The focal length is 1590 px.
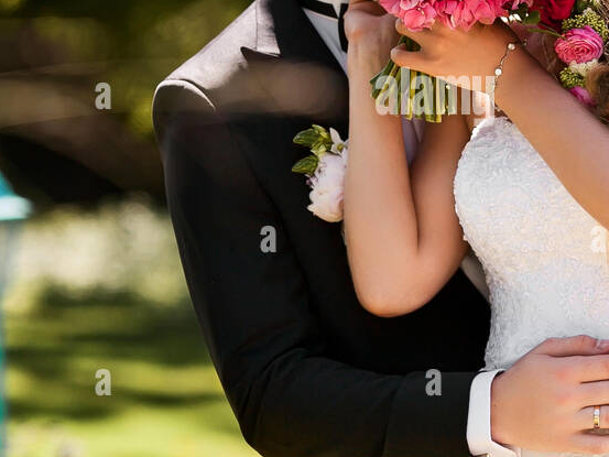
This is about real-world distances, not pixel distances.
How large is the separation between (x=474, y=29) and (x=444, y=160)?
301mm

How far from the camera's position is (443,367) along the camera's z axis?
2888 mm

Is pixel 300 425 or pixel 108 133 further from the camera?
pixel 108 133

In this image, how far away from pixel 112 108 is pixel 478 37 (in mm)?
8593

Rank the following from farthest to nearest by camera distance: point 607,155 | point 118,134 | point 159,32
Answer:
point 118,134 → point 159,32 → point 607,155

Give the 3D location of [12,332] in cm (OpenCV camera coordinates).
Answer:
(-239, 85, 1339)

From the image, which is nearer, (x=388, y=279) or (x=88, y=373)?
(x=388, y=279)

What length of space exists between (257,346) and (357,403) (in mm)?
211

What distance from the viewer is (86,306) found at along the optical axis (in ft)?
48.3

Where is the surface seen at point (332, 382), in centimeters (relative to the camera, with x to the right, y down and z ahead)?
(5, 26, 268)

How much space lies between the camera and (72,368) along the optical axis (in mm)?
12691

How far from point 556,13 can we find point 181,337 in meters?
11.2

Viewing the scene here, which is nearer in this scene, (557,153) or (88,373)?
(557,153)

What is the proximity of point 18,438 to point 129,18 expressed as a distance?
10.1ft

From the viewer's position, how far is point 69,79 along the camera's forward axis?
11211mm

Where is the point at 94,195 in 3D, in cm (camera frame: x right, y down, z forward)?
(-200, -32, 1537)

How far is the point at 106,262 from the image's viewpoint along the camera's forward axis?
1507cm

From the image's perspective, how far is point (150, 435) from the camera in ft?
37.3

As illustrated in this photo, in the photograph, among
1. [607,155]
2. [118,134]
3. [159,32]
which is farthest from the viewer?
[118,134]

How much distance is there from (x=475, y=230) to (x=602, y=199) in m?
0.27

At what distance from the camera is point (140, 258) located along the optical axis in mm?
15012

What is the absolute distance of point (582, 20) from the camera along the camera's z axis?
272 cm

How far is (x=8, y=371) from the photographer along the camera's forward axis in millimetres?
12164
